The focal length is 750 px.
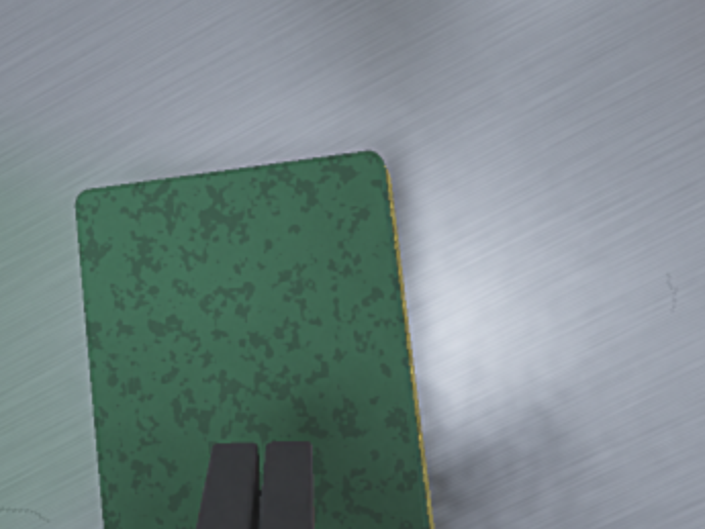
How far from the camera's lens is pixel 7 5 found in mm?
178

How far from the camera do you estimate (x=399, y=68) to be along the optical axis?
0.168 m

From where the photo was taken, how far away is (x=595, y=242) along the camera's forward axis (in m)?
0.164

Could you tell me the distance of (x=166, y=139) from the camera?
17.4 centimetres

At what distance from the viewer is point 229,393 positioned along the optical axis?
0.144 metres

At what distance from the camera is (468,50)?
16.7 cm

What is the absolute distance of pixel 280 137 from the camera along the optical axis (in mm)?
171

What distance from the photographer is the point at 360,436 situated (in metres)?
0.142

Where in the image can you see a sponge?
[262, 358]
